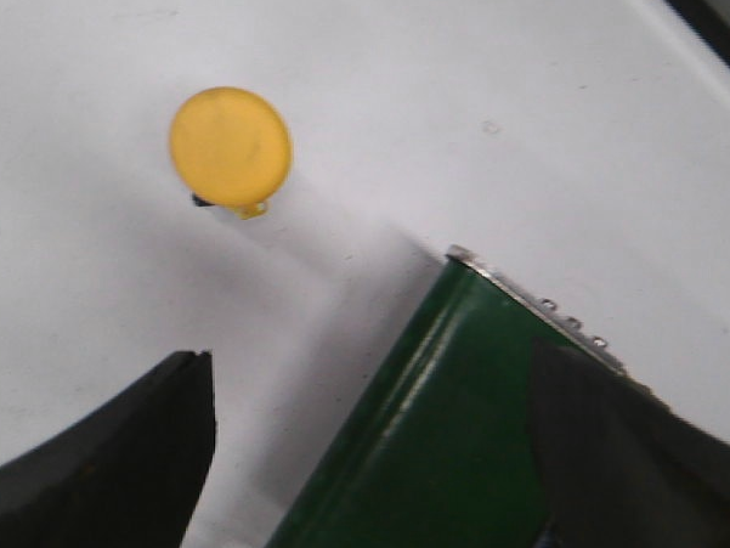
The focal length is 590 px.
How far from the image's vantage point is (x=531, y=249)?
0.300 meters

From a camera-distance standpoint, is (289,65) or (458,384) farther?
(289,65)

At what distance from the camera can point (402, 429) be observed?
0.216 m

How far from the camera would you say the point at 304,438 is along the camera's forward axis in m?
0.279

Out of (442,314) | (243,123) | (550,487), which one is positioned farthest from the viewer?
(442,314)

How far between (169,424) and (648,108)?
11.79 inches

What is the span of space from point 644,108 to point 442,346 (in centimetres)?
18.7

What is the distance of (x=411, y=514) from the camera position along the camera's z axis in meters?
0.221

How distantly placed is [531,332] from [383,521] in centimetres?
8.7

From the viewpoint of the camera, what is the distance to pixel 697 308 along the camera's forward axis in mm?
331

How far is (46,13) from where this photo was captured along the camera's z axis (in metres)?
0.237

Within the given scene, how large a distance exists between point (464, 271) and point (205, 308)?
116mm

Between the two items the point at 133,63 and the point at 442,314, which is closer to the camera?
the point at 442,314

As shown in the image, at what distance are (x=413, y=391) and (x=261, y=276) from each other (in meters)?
0.091

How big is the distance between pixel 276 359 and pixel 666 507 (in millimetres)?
214

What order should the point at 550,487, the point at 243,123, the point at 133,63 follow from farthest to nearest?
the point at 133,63 → the point at 243,123 → the point at 550,487

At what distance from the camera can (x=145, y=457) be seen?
89 mm

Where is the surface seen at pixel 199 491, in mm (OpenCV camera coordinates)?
(-30, 39, 110)

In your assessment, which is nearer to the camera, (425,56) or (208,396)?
(208,396)

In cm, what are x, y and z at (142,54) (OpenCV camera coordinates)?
(-9.2, -9.1, 24.7)

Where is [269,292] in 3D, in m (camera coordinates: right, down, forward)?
(-0.043, 0.008, 0.268)

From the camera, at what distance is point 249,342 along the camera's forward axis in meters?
0.268

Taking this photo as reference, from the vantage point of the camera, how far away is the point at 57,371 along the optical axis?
0.251 m
